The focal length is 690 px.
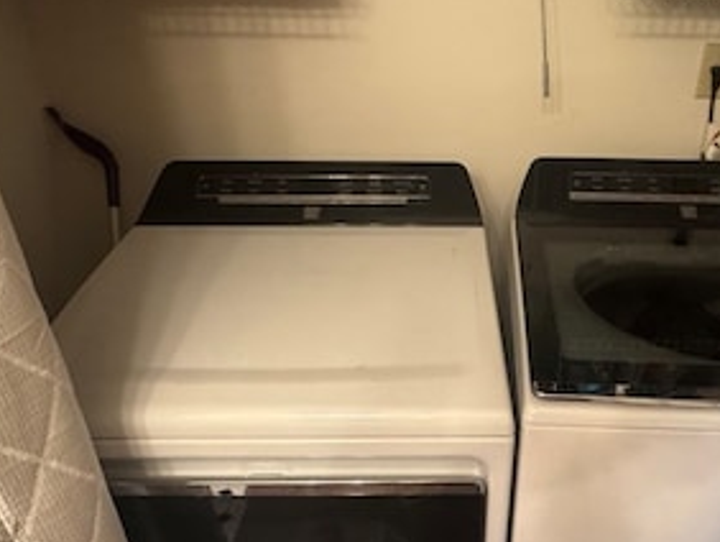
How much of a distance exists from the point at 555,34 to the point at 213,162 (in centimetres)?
72

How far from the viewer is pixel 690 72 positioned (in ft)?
4.35

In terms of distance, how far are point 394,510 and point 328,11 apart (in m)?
0.92

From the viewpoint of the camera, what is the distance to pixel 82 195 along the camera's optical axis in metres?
1.56

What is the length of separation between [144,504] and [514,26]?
3.42 feet

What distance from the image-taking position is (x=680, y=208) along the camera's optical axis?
1211 mm

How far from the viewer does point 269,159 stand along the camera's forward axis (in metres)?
1.49

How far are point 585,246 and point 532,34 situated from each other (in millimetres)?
464

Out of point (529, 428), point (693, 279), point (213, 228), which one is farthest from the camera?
point (213, 228)

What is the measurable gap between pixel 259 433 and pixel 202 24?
0.85 meters

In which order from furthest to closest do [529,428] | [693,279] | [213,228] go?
[213,228]
[693,279]
[529,428]

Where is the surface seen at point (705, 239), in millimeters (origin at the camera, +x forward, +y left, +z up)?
(1139, -603, 54)

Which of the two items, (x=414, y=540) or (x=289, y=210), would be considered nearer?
(x=414, y=540)

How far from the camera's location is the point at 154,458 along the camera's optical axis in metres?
0.91

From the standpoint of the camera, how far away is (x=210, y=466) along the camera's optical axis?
91 centimetres

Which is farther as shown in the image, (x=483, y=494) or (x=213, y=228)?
(x=213, y=228)

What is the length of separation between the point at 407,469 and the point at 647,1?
978 mm

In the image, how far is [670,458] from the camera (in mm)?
850

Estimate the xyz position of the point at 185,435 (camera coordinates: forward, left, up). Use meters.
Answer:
(0.89, 0.21, -0.21)

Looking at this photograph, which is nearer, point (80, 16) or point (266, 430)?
point (266, 430)

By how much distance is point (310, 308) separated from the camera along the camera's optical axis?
1044mm

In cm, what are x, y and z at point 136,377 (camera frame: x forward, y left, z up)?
(95, 28, -14)

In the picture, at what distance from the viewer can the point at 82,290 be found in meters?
1.14
